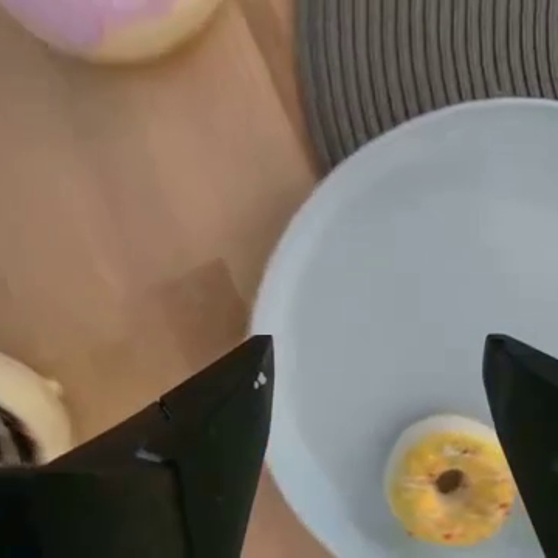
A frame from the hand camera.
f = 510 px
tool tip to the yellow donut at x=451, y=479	10.9 cm
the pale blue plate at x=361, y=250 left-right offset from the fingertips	Left by 0.3 cm
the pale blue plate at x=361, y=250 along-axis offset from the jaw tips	9.0 cm
